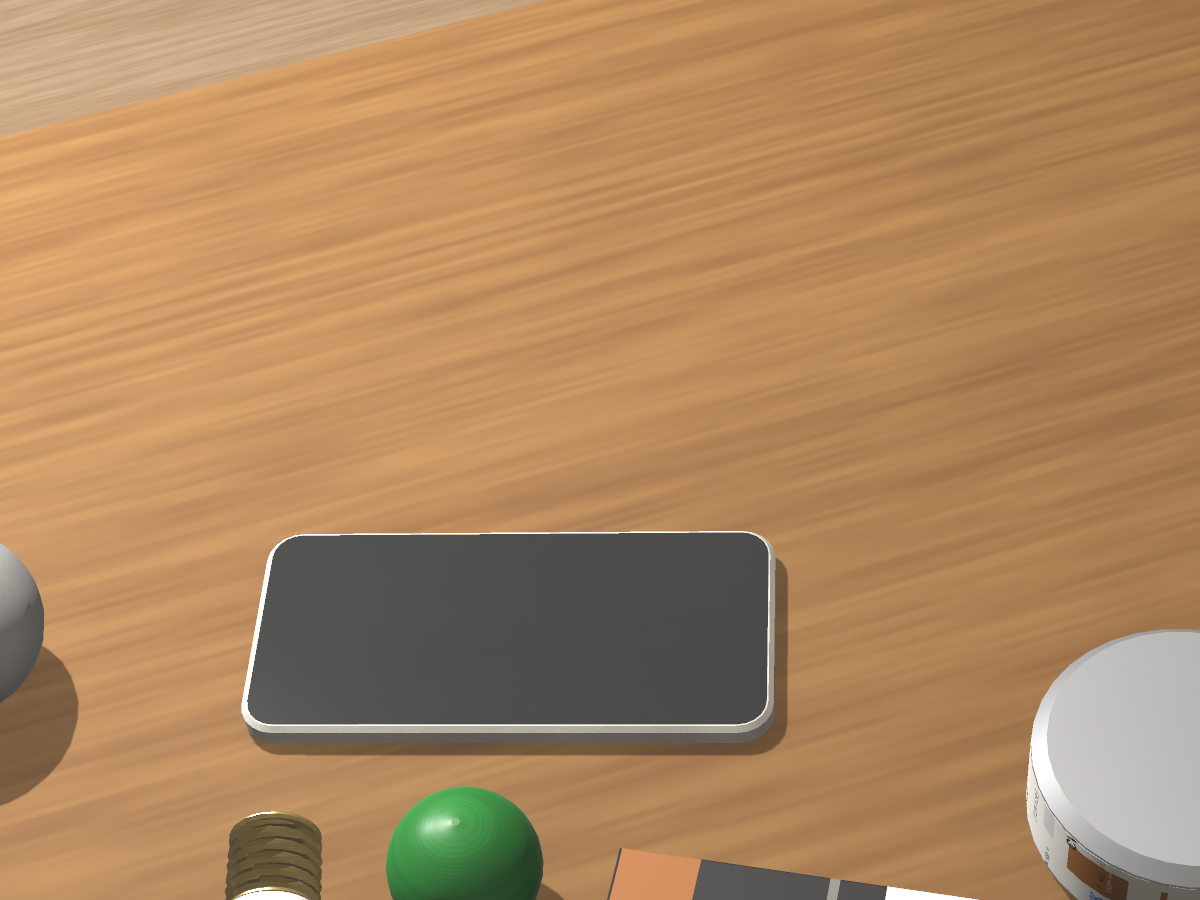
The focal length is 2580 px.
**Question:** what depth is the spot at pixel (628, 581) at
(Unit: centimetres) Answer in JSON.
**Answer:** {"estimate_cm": 78.2}

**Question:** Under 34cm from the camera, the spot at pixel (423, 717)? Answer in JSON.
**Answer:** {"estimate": false}

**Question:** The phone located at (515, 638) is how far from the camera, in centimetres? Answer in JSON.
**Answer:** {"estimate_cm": 77.0}

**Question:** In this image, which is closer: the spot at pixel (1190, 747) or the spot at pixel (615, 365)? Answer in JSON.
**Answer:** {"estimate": "spot at pixel (1190, 747)"}

